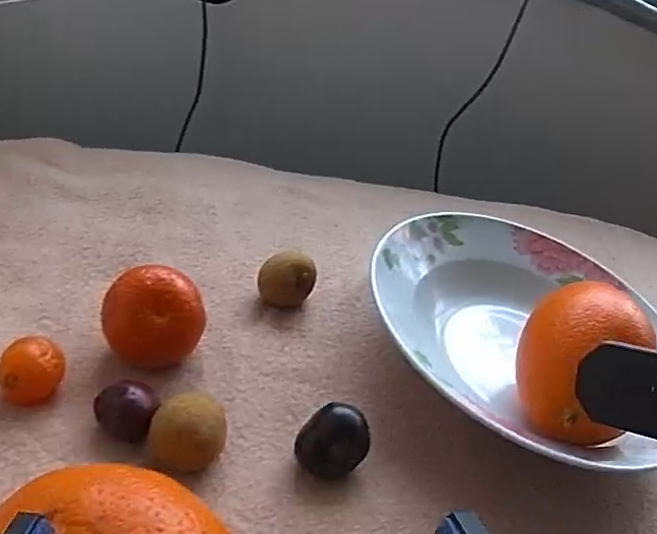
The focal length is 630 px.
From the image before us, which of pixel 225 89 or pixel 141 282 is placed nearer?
pixel 141 282

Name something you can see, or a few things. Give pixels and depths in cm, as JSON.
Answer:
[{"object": "dark cherry", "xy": [124, 411], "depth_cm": 20.2}, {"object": "larger tangerine", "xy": [154, 315], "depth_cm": 22.7}, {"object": "dark plum", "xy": [332, 439], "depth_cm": 20.7}, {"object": "longan", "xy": [188, 431], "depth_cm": 19.5}]

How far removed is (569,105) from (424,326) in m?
0.40

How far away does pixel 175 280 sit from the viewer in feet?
0.78

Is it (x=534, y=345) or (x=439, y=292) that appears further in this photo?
(x=439, y=292)

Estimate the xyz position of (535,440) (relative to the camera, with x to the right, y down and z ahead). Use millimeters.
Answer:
(83, 65, 231)

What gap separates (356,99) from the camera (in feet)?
1.77

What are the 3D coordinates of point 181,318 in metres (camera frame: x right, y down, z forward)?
(-0.056, 0.019, 0.232)

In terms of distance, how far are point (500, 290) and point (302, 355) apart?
0.422ft

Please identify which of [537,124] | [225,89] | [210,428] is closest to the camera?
[210,428]

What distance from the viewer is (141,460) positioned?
20.0cm

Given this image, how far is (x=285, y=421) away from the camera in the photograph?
234 millimetres

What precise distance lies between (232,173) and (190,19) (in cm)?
17.4

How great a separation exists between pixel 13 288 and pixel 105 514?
6.60 inches

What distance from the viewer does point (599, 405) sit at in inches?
5.29

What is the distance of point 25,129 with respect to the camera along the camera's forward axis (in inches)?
19.76

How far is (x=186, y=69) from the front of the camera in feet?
1.63

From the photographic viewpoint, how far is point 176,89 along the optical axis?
504 mm
